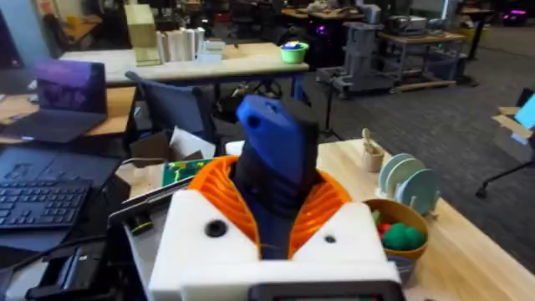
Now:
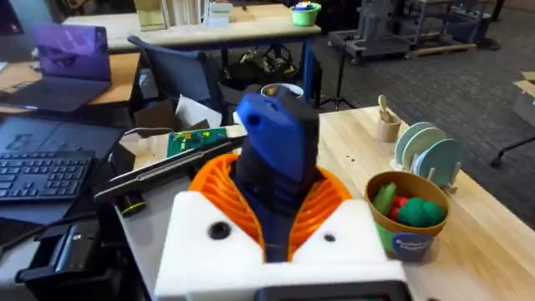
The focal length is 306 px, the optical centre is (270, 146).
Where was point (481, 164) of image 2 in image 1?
[466, 194]
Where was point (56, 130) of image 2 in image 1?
[54, 159]
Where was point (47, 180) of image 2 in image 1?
[44, 208]
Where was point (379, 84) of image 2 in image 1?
[366, 117]
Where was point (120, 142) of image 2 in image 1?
[116, 172]
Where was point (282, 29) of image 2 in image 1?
[272, 66]
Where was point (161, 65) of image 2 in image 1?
[156, 99]
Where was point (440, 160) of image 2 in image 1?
[421, 188]
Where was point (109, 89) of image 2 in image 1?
[105, 121]
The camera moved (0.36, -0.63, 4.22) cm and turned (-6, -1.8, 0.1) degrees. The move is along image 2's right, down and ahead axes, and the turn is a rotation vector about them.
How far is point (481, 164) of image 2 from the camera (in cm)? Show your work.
Same point in image 1: (466, 194)
Lens distortion: small
Without the rotation = (466, 194) rotated by (6, 1.8, -0.1) degrees = (478, 162)
Shift in x = 478 - 481 = -3 px, too small to triangulate
Estimated depth ≈ 223.8 cm
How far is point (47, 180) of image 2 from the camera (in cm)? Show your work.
Same point in image 1: (44, 208)
Lens distortion: small
Without the rotation = (44, 208) rotated by (6, 1.8, -0.1) degrees = (62, 175)
Shift in x = 62 - 47 = 15 px
Pixels from centre = 62 - 270 = -208 px
Depth = (focal length × move right - pixels from centre × move ahead) / shift = (306 × 0.36 - (-208) × 4.22) / 15 = (110.16 - (-877.76)) / 15 = 987.92 / 15 = 65.9 cm
